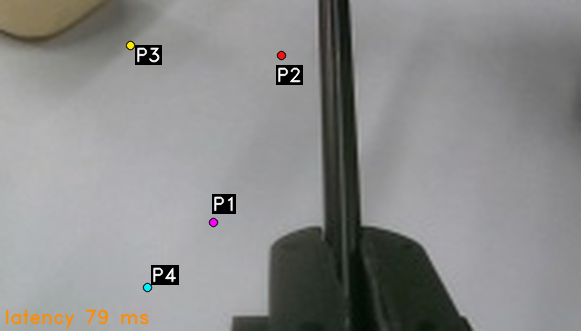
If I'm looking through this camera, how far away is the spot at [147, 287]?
approximately 22.6 centimeters
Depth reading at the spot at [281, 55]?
approximately 35.5 centimeters
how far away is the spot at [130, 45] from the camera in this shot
approximately 33.0 centimeters
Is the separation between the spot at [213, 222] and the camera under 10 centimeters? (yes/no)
no
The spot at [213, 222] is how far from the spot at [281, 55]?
approximately 13.0 centimeters
